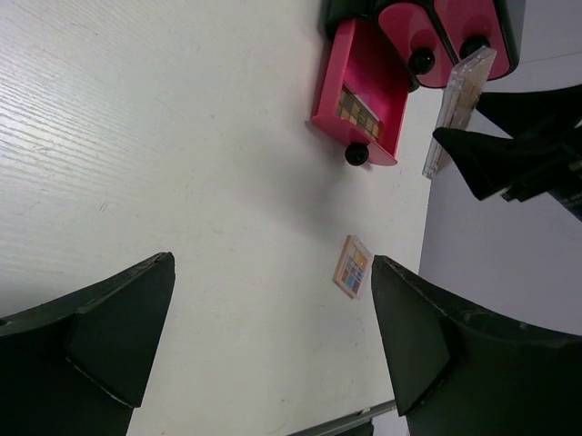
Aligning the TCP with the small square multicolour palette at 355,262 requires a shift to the right.
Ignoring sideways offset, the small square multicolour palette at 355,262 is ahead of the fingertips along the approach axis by 20.0 centimeters.
